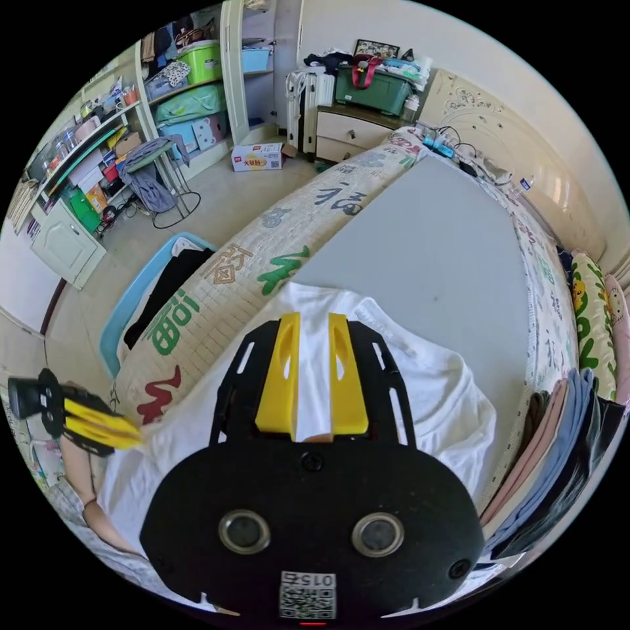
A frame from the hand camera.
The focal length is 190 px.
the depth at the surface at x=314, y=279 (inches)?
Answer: 13.2 in
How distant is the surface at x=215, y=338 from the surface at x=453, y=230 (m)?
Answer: 0.692 m
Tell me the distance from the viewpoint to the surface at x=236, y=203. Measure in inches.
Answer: 53.0 in
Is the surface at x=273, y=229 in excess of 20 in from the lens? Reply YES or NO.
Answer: NO
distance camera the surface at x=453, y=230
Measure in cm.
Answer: 44.5 cm
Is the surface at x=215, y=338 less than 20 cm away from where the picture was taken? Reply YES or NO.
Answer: NO
